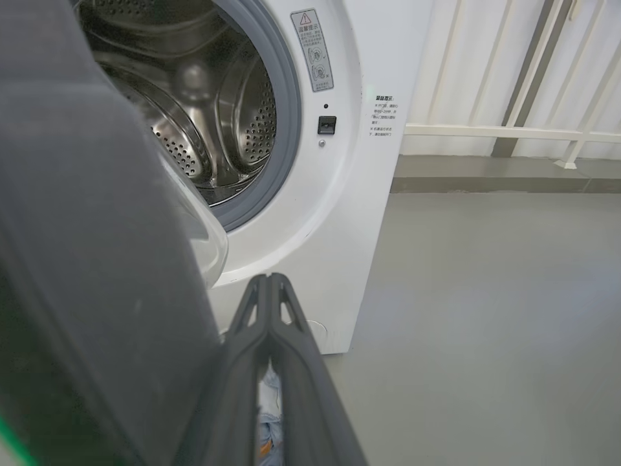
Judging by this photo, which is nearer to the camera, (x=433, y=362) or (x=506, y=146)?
(x=433, y=362)

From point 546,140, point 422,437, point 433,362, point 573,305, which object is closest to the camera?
point 422,437

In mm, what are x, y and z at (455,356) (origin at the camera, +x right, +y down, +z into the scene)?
(285, 243, 661)

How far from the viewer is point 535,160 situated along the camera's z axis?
1503 mm

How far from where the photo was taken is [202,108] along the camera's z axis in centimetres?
62.8

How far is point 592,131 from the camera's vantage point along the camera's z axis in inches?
52.04

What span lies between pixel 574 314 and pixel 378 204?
673 millimetres

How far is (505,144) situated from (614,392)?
115.0 centimetres

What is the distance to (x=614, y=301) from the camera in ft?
2.755

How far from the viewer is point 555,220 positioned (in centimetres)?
116.7

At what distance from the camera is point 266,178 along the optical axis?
0.395 metres

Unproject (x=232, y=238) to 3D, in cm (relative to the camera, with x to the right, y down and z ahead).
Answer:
(-10.9, 0.9, 44.1)

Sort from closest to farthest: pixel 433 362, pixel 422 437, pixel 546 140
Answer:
pixel 422 437 → pixel 433 362 → pixel 546 140

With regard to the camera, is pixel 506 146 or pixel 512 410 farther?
pixel 506 146

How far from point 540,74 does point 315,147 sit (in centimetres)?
128.0

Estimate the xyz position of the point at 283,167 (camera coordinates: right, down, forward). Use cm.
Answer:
(-3.3, -7.9, 39.1)

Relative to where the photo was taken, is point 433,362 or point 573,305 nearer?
point 433,362

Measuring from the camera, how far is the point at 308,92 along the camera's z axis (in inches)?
13.77

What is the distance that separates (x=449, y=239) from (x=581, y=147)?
893mm

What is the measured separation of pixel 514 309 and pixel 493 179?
2.337ft

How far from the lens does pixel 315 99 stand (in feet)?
1.165

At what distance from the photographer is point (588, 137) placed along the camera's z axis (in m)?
1.316

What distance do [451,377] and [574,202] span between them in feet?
3.571
